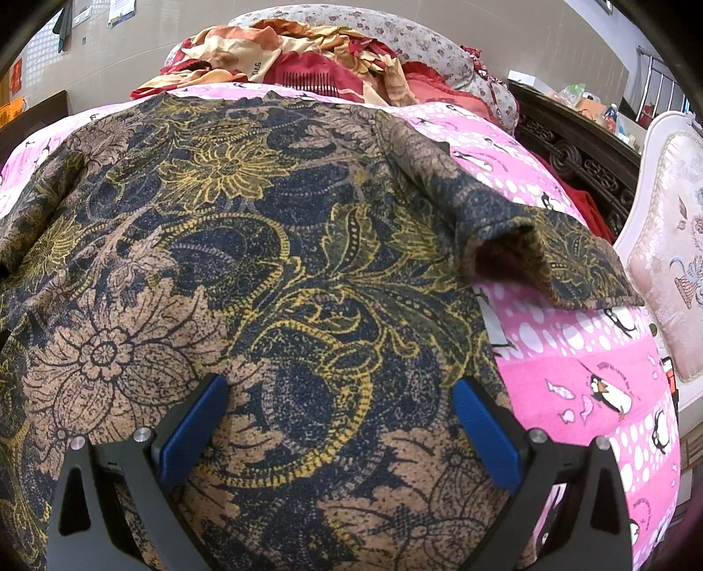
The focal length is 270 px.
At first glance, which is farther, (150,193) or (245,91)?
(245,91)

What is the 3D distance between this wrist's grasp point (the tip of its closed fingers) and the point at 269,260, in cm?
6.8

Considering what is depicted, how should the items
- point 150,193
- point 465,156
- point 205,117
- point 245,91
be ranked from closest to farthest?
point 150,193 < point 205,117 < point 465,156 < point 245,91

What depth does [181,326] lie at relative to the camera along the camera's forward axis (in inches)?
4.15

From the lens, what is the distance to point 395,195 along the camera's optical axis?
175 millimetres

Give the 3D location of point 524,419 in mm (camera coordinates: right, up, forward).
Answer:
(89, -57, 98)

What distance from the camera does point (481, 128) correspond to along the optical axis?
32.5cm

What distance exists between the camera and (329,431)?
0.089 metres

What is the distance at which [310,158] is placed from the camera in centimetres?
17.5

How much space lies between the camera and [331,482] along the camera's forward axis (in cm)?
7.7

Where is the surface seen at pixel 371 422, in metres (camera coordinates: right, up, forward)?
(0.012, -0.045, 0.092)

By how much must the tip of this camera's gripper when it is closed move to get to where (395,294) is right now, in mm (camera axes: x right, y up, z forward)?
(27, 40, 3)

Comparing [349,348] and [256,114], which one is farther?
[256,114]

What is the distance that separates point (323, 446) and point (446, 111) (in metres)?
0.495

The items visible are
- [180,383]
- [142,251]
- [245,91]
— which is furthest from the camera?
[245,91]

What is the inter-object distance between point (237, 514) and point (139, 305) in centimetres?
10.2

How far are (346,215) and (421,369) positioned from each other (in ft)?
0.324

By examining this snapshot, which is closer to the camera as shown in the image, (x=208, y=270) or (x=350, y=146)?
(x=208, y=270)

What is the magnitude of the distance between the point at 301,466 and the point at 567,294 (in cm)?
20.0

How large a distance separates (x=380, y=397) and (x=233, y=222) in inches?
4.75

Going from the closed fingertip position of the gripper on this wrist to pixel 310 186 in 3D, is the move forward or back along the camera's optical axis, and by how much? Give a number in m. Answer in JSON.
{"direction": "forward", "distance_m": 0.033}

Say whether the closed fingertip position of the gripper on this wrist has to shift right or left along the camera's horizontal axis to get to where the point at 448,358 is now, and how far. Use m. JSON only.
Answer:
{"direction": "right", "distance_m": 0.047}

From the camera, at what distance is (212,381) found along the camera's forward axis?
0.089m

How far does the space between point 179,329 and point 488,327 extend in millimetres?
163

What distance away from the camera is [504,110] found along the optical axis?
0.672 m

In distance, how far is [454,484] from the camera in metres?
0.075

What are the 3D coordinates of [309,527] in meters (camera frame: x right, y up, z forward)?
(-0.010, -0.076, 0.065)
